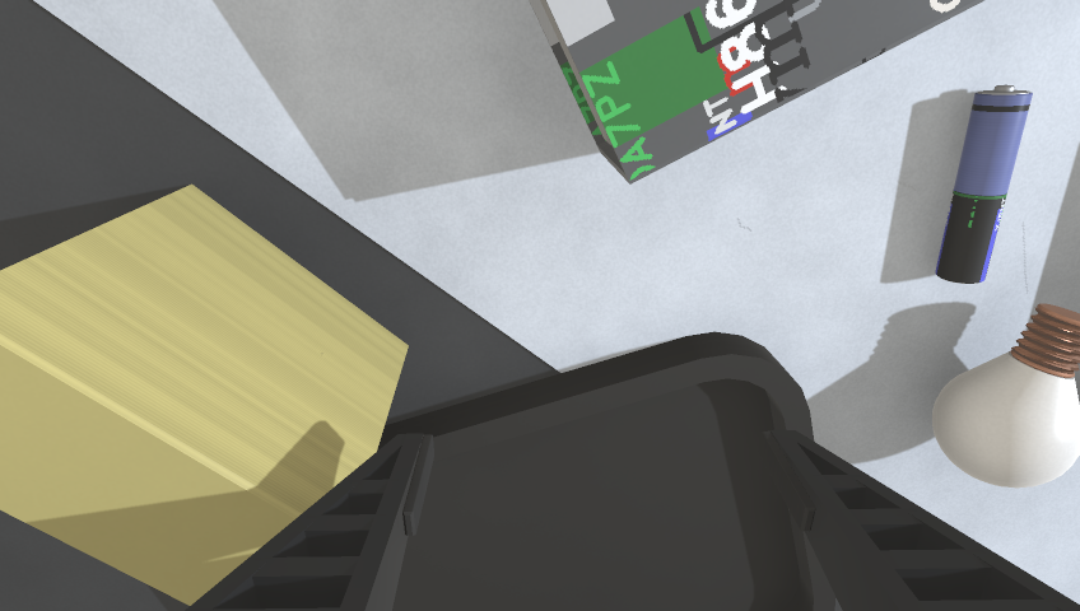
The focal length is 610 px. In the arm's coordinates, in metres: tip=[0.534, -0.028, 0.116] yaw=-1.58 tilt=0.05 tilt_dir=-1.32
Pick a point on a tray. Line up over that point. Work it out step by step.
Tray: pixel (615, 490)
Spot straight below the gripper: (563, 304)
Gap right in the picture ≈ 0.016 m
Gap up in the picture ≈ -0.058 m
Picture right, in the arm's axes = (cos(yaw), sin(yaw)) = (cos(-1.58), sin(-1.58)) = (-0.009, -1.000)
Picture up, in the arm's axes = (-sin(yaw), cos(yaw)) = (1.000, -0.009)
Move = gap right × picture right + gap up × picture up = 0.016 × (-0.009, -1.000) + (-0.058) × (1.000, -0.009) = (-0.058, -0.015) m
New position = tip + move = (0.534, -0.028) + (-0.058, -0.015) = (0.476, -0.043) m
Distance to move = √((-0.058)² + (-0.015)²) = 0.060 m
Lined up before the move (within 0.02 m)? 0.060 ≥ 0.02, so no
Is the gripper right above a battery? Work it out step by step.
Battery: pixel (982, 182)
Spot straight below the gripper: (563, 304)
Gap right in the picture ≈ 0.095 m
Gap up in the picture ≈ 0.031 m
Picture right, in the arm's axes = (cos(yaw), sin(yaw)) = (cos(-1.58), sin(-1.58)) = (-0.009, -1.000)
Picture up, in the arm's axes = (-sin(yaw), cos(yaw)) = (1.000, -0.009)
Move = gap right × picture right + gap up × picture up = 0.095 × (-0.009, -1.000) + 0.031 × (1.000, -0.009) = (0.030, -0.095) m
New position = tip + move = (0.534, -0.028) + (0.030, -0.095) = (0.564, -0.123) m
Distance to move = √(0.030² + (-0.095)²) = 0.100 m
Lined up (within 0.02 m)? 0.100 ≥ 0.02, so no
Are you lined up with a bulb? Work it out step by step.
Bulb: pixel (1016, 407)
Spot straight below the gripper: (563, 304)
Gap right in the picture ≈ 0.107 m
Gap up in the picture ≈ -0.020 m
Picture right, in the arm's axes = (cos(yaw), sin(yaw)) = (cos(-1.58), sin(-1.58)) = (-0.009, -1.000)
Picture up, in the arm's axes = (-sin(yaw), cos(yaw)) = (1.000, -0.009)
Move = gap right × picture right + gap up × picture up = 0.107 × (-0.009, -1.000) + (-0.020) × (1.000, -0.009) = (-0.021, -0.107) m
New position = tip + move = (0.534, -0.028) + (-0.021, -0.107) = (0.513, -0.135) m
Distance to move = √((-0.021)² + (-0.107)²) = 0.109 m
Lined up (within 0.02 m)? 0.109 ≥ 0.02, so no
